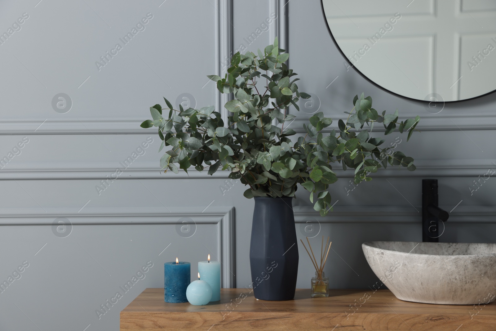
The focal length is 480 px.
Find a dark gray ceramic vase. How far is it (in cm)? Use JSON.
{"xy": [273, 249], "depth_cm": 123.4}
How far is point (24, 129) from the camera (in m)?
1.48
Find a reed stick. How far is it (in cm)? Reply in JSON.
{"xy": [322, 256], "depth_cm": 139.4}
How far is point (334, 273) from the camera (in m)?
1.44
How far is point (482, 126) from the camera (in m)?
1.45
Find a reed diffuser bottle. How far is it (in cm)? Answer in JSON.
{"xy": [319, 271], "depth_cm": 131.6}
